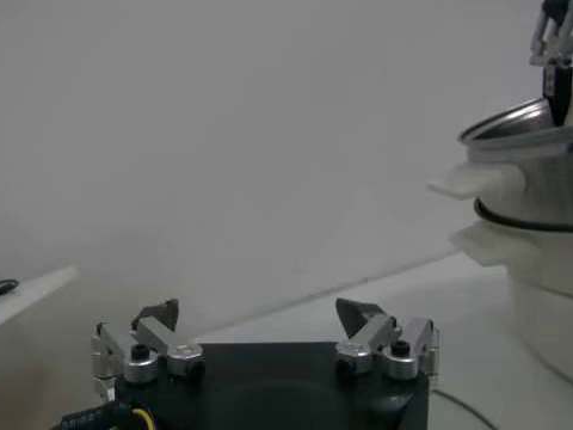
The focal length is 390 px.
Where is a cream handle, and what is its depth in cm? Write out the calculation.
Position in the image: (474, 178)
Edge pixels: (432, 180), (524, 180)
Apparent size = 524 - 432 = 92 px
True size ≈ 7.5 cm
Depth = focal length * true size / apparent size = 390 * 7.5 / 92 = 31.8 cm
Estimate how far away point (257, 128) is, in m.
0.657
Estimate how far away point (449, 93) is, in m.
0.621
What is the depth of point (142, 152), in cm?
68.1
